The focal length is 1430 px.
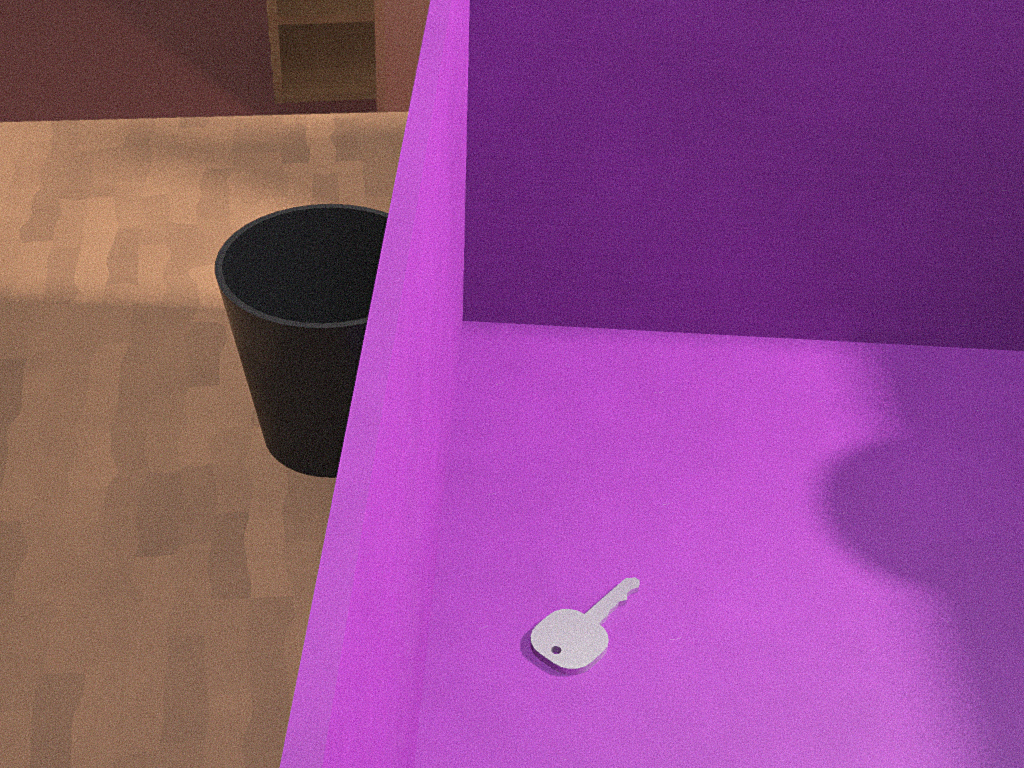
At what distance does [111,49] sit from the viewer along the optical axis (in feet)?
8.32

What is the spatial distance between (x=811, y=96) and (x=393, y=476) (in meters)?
0.35

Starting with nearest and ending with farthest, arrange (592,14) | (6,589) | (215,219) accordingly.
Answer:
(6,589) < (592,14) < (215,219)

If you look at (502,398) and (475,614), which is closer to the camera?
(475,614)

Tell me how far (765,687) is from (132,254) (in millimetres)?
402

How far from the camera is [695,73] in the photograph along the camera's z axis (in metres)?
0.61

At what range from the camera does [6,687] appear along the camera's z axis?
0.52 m

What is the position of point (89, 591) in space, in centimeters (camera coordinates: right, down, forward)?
(-16.5, 8.1, 55.8)

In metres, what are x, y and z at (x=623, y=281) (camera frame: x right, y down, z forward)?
(0.053, -0.049, 0.681)

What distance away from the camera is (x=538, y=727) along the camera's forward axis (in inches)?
20.10

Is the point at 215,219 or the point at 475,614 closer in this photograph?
the point at 475,614

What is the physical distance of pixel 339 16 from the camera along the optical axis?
2.33 meters

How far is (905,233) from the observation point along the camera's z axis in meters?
0.66

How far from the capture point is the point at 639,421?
2.117ft

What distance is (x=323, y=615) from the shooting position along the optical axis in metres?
0.26

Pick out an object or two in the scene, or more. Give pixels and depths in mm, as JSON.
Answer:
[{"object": "key", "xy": [578, 633], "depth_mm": 541}]

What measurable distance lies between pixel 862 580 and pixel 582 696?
13.1 cm

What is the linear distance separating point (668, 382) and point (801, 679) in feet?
0.59
